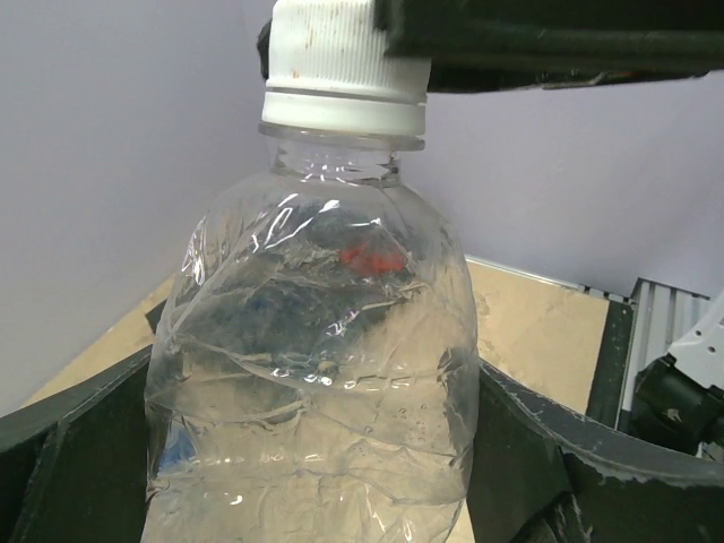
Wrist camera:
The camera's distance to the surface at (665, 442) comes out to 555 mm.
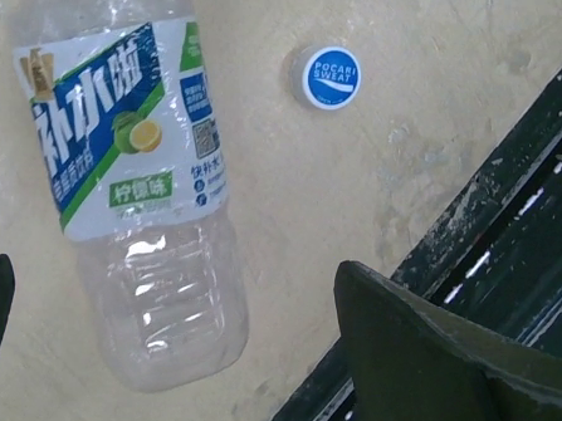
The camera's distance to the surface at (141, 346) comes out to 205 mm.
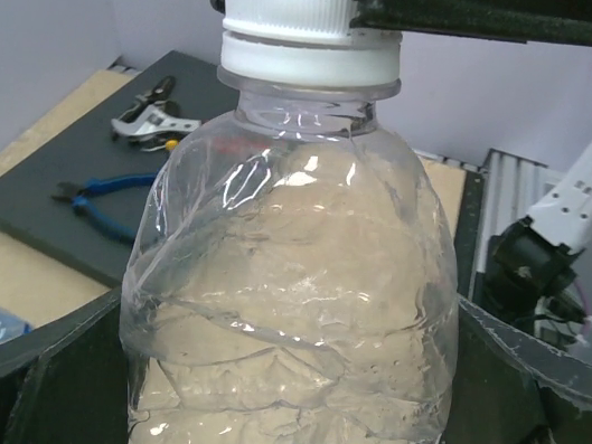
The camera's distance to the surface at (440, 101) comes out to 790 mm.
